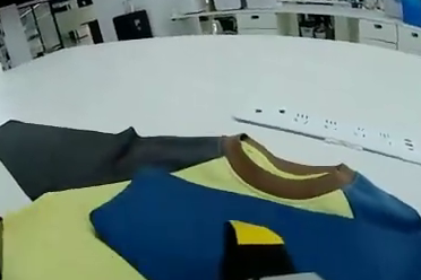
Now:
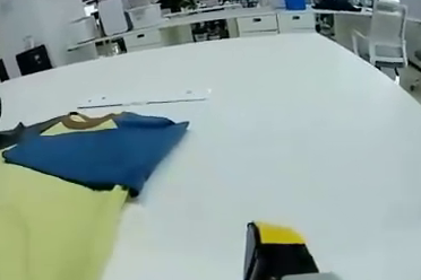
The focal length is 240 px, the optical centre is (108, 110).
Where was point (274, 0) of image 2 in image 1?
[391, 8]
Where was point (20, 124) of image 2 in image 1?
[132, 131]
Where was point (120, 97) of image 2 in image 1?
[308, 117]
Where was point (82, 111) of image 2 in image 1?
[251, 134]
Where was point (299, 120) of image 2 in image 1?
out of view
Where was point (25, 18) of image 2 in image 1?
out of view
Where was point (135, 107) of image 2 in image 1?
[347, 152]
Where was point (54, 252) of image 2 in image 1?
out of view
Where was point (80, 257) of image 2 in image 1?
out of view
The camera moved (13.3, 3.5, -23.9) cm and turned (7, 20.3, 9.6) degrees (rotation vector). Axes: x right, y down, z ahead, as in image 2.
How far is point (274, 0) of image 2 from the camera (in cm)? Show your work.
Same point in image 1: (391, 8)
Lens distortion: too large to triangulate
Depth by eye ≈ 190.2 cm
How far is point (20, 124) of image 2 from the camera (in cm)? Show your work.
Same point in image 1: (132, 131)
Lens distortion: too large to triangulate
Depth by eye ≈ 52.7 cm
